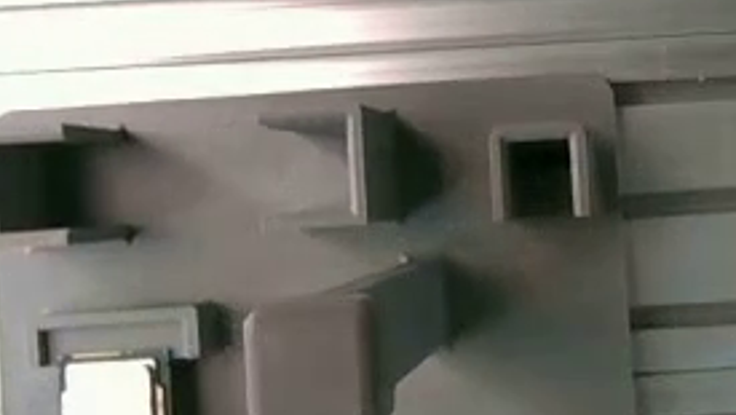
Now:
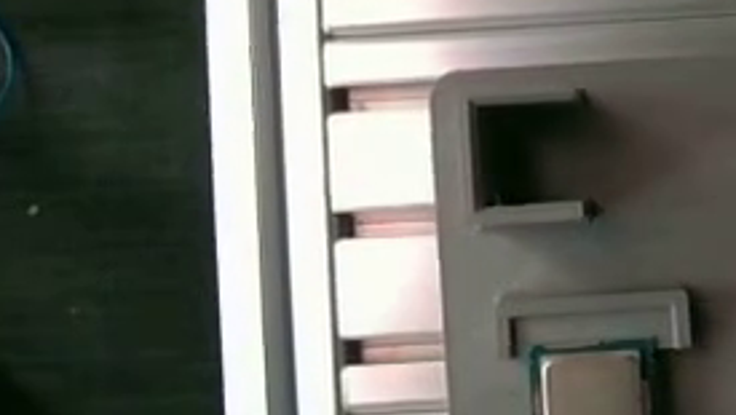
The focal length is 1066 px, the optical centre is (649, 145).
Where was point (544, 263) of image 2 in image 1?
[78, 281]
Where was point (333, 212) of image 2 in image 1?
out of view
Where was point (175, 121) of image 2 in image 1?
hidden
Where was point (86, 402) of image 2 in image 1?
out of view
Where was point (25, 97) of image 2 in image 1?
out of view
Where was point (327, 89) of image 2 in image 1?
out of view
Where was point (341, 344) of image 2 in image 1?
out of view
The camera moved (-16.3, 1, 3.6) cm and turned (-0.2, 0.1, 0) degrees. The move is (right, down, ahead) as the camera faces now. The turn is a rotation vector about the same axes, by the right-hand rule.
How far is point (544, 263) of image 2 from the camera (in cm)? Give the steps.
In image 1: (78, 281)
Lens distortion: small
With the camera's turn undone = (78, 281) rotated by (0.2, -0.1, 0) degrees = (76, 277)
Shift in x = 76 - 544 = -468 px
Pixels from centre = 76 - 649 = -573 px
Depth = (focal length * move right - pixels from centre * move ahead) / shift = (1066 * (-16.3) - (-573) * 3.6) / (-468) = (-17375.8 - (-2062.8)) / (-468) = -15313 / (-468) = 32.7 cm
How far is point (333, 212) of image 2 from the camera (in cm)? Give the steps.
In image 1: out of view, so can't triangulate
Depth ≈ 33.7 cm
